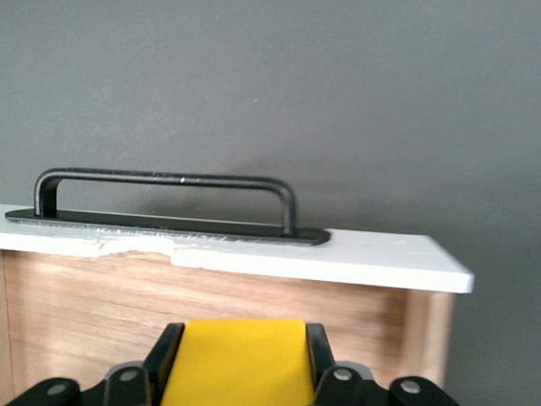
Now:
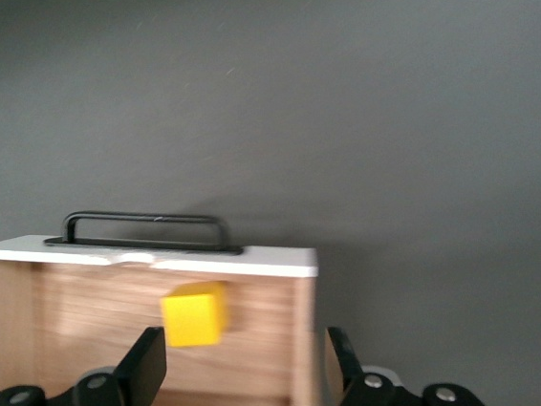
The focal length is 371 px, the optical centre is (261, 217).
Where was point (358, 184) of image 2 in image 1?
[484, 139]
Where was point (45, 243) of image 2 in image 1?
[8, 217]
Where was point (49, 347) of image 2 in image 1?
[30, 364]
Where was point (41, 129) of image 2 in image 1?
[30, 60]
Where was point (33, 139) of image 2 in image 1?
[21, 75]
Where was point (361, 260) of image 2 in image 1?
[478, 251]
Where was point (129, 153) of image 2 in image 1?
[147, 92]
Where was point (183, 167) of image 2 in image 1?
[222, 113]
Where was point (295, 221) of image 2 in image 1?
[382, 192]
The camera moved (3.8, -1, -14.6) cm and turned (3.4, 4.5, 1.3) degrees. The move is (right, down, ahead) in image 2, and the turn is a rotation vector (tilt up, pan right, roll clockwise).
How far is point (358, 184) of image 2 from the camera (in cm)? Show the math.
Same point in image 1: (484, 139)
Lens distortion: small
With the camera's turn undone = (484, 139) rotated by (-3.4, -4.5, -1.3) degrees = (442, 160)
Shift in x = 442 − 358 = 84 px
Pixels from centre = 442 − 261 = 181 px
Depth = (focal length × move right − pixels from centre × move ahead) / shift = (371 × 3.8 − 181 × (-14.6)) / 84 = (1409.8 − (-2642.6)) / 84 = 4052.4 / 84 = 48.2 cm
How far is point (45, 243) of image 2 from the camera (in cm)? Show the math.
Same point in image 1: (8, 217)
Lens distortion: small
With the camera's turn undone = (8, 217) rotated by (-3.4, -4.5, -1.3) degrees = (-38, 246)
Shift in x = -38 − 45 = -83 px
Pixels from centre = -38 − 261 = -299 px
Depth = (focal length × move right − pixels from centre × move ahead) / shift = (371 × 3.8 − (-299) × (-14.6)) / (-83) = (1409.8 − 4365.4) / (-83) = -2955.6 / (-83) = 35.6 cm
